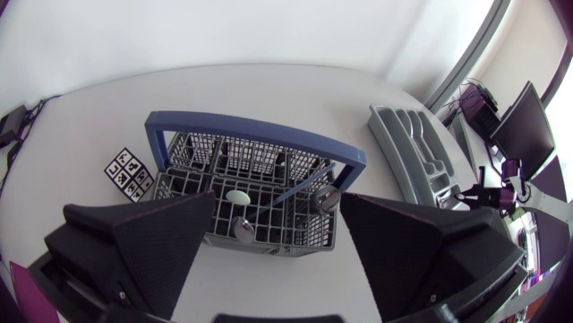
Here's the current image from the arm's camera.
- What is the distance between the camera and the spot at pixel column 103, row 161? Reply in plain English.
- The depth at the spot at pixel column 103, row 161 is 30.6 cm.
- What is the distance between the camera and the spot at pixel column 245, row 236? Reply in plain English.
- The depth at the spot at pixel column 245, row 236 is 18.7 cm.
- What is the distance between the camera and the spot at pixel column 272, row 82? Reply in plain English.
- The depth at the spot at pixel column 272, row 82 is 55.3 cm.
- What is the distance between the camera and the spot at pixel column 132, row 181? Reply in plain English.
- The depth at the spot at pixel column 132, row 181 is 25.8 cm.
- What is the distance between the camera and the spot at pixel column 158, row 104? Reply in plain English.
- The depth at the spot at pixel column 158, row 104 is 42.2 cm.
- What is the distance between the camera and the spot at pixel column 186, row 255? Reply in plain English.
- The depth at the spot at pixel column 186, row 255 is 7.1 cm.
